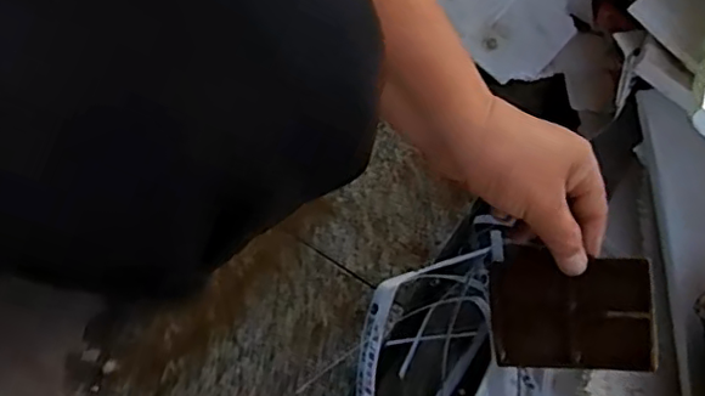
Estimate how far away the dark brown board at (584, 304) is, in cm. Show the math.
Edge pixels: (490, 307), (652, 307)
Real span ≈ 10.2 cm
Span in pixels = 652 - 490 = 162 px
Focal length ≈ 710 px
Distance from the camera = focal length × real span / span in pixels = 710 × 10.2 / 162 = 44.7 cm
